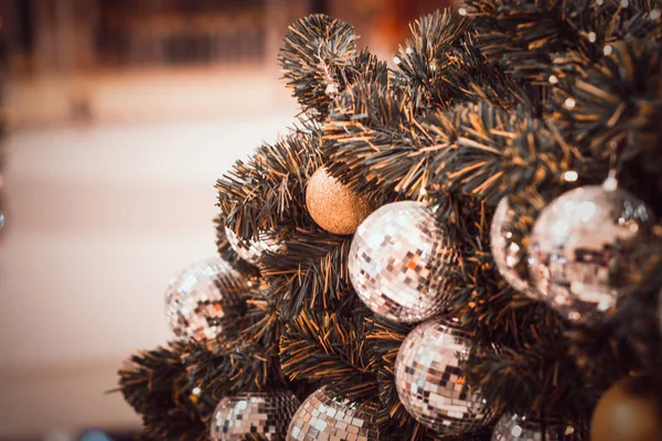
1. Which is farther out, the hanging bauble on branch at (591, 250) or the shiny gold ball at (334, 204)? Answer in a sentence.
Seen from the camera, of the hanging bauble on branch at (591, 250) and the shiny gold ball at (334, 204) the further one is the shiny gold ball.
2. Longest side of the shiny gold ball at (334, 204) — how long? Measure in centimeters. Answer in a sentence.
The object referred to as the shiny gold ball at (334, 204) is roughly 4.8 centimeters long.
3. I'm curious how wide the hanging bauble on branch at (591, 250) is. Measure in centimeters. Answer in a sentence.
For the hanging bauble on branch at (591, 250), the width is 7.6 centimeters.
4. how far is it the shiny gold ball at (334, 204) to the hanging bauble on branch at (591, 250)
Measure in centimeters. Answer in a sentence.
A string stretched from the shiny gold ball at (334, 204) to the hanging bauble on branch at (591, 250) would measure 22.6 centimeters.
